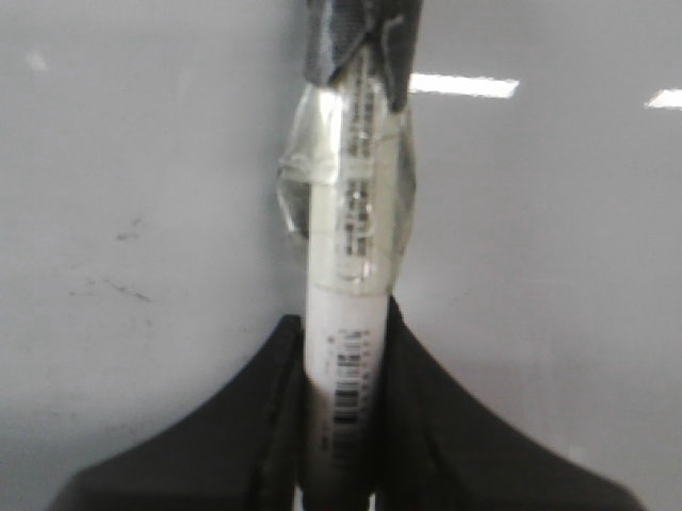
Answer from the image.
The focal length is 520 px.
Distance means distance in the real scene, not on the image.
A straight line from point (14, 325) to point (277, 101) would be 7.7cm long.
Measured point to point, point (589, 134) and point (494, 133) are 2.2cm apart.
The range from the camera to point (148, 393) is 12.5cm.
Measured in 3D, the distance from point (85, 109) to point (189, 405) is 7.1cm.
